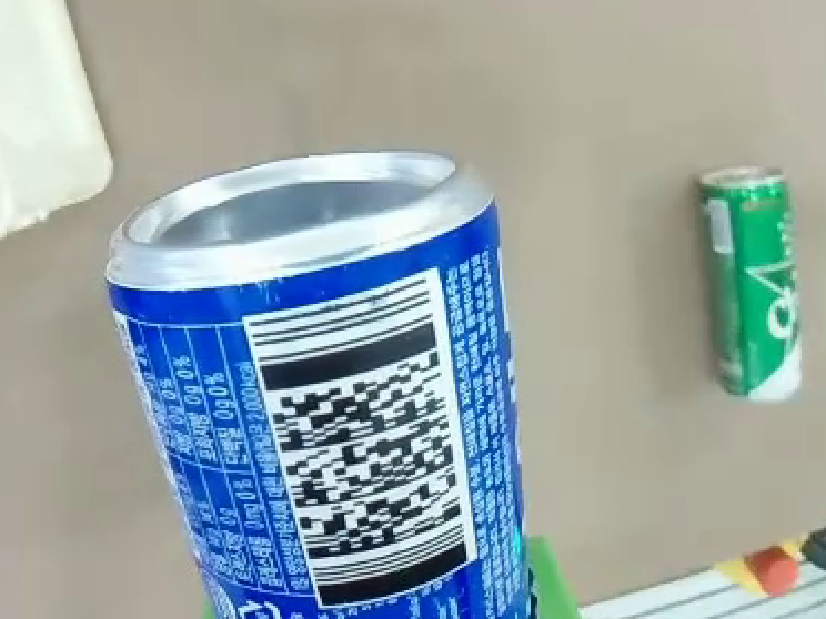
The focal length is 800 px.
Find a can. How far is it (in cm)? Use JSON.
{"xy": [307, 305], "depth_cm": 9.0}
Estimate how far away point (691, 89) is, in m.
0.426
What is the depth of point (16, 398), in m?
0.477
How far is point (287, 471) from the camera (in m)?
0.099
